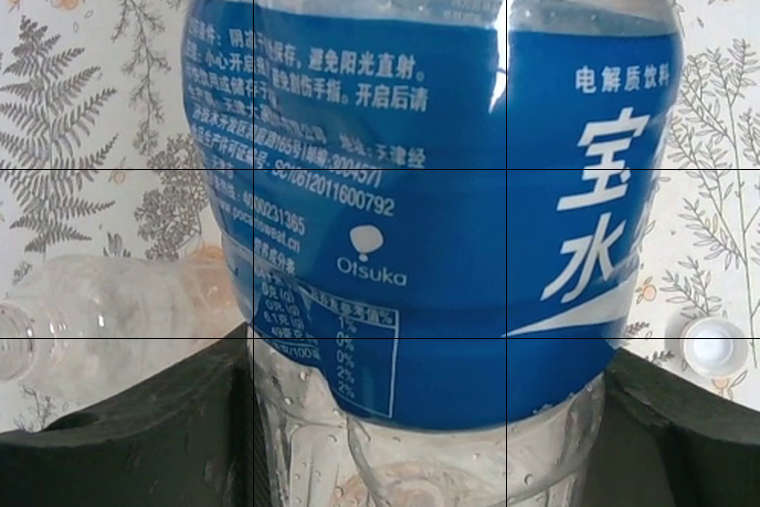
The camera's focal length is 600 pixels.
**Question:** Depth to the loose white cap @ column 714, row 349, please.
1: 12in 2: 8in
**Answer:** 1

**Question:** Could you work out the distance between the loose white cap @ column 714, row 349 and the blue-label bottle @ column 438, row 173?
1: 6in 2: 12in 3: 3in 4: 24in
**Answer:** 2

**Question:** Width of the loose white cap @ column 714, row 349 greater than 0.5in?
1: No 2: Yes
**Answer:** 2

